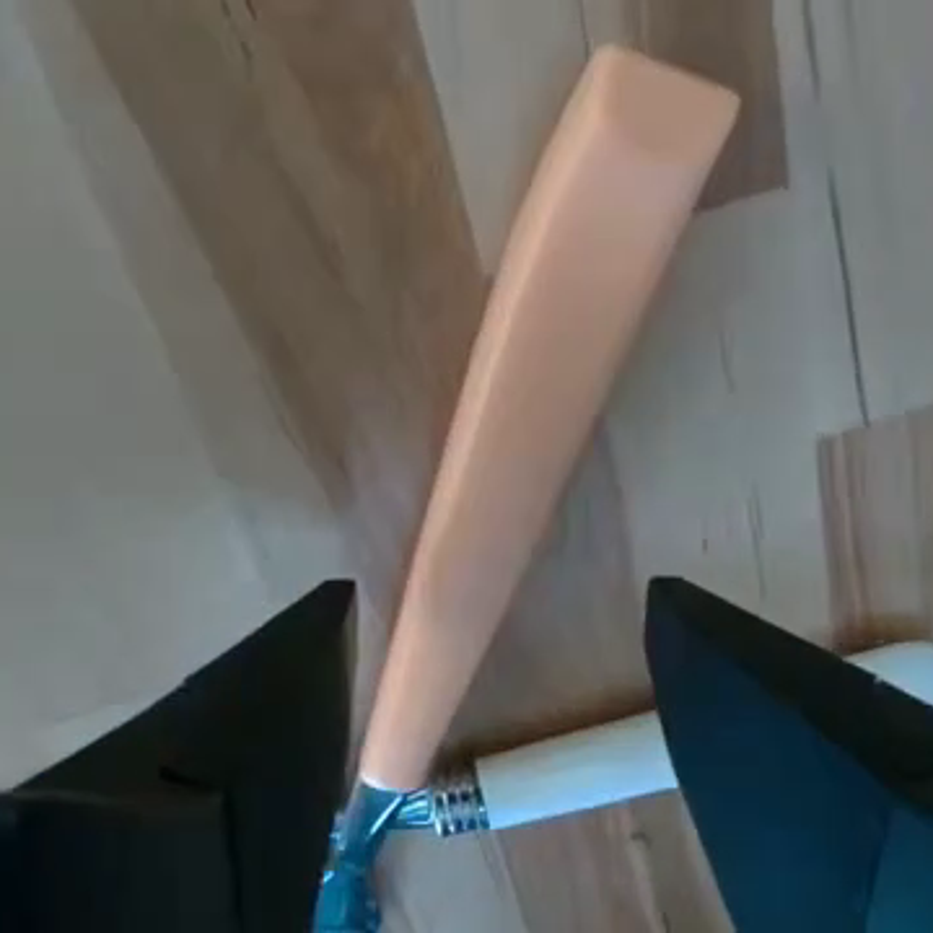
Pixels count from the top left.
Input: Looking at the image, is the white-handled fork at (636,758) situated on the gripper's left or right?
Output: right
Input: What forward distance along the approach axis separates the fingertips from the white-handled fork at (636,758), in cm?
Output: 2.6 cm
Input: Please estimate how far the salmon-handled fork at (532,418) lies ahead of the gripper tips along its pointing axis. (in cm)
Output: 1.4 cm
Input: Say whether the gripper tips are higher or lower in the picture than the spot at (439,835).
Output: higher
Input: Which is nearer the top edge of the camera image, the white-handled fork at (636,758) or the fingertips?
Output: the fingertips
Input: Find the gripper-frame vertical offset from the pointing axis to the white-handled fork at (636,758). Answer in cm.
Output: down by 4.2 cm
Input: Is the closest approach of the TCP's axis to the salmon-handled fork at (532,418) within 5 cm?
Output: yep
